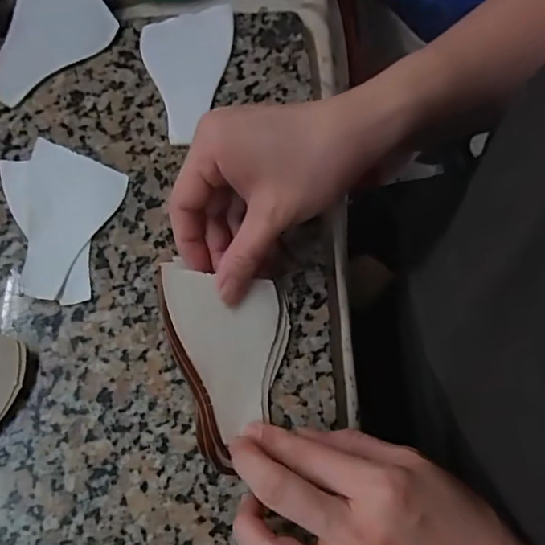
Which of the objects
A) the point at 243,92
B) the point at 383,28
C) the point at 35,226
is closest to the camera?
the point at 35,226

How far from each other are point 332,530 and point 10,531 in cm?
17.9

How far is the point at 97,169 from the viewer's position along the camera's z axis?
1.140 ft

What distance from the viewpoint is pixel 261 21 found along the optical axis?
408 millimetres

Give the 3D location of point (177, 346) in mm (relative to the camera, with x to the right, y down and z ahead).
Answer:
(-58, 46, 300)

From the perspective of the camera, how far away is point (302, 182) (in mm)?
273

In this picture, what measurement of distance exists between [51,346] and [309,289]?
0.164 metres

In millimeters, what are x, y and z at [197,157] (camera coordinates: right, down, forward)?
(-40, -58, 274)

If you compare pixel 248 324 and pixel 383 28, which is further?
pixel 383 28

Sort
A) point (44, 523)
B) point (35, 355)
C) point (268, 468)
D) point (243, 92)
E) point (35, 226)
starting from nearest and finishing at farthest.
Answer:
point (268, 468) → point (44, 523) → point (35, 355) → point (35, 226) → point (243, 92)

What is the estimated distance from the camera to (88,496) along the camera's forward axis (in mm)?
264

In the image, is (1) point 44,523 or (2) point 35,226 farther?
(2) point 35,226

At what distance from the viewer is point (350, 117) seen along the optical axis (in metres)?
0.276

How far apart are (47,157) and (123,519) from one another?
241 mm

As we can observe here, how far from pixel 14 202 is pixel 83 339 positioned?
0.108 meters

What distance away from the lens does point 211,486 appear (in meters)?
0.271

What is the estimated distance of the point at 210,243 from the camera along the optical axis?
307 millimetres

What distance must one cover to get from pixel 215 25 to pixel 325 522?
13.65 inches

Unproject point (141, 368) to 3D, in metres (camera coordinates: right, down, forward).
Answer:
(-0.080, 0.059, 0.297)

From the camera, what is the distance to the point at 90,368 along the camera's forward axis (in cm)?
29.4

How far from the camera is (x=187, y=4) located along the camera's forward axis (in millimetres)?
431

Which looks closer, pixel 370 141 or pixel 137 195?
pixel 370 141
